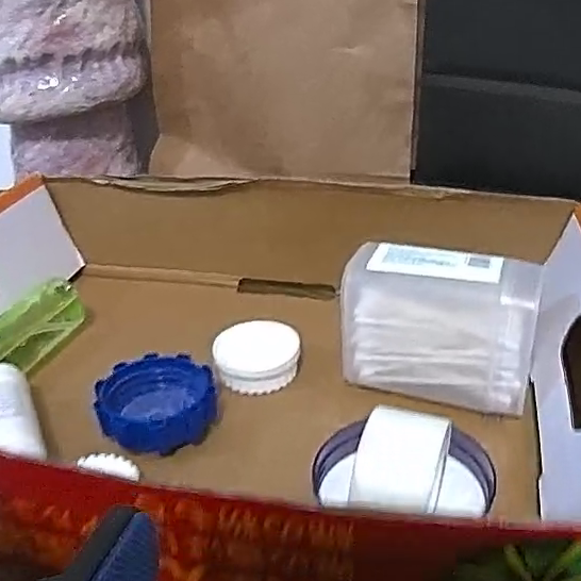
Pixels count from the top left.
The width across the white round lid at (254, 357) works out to 0.040 m.
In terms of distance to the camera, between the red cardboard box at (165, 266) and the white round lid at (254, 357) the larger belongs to the red cardboard box.
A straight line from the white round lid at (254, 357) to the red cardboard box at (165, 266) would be 0.127 m long.
